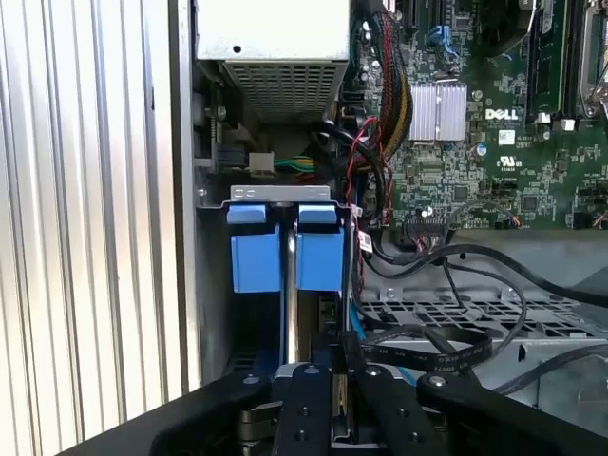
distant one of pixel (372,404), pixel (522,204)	pixel (522,204)
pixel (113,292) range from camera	13 in
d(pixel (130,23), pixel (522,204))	14 in
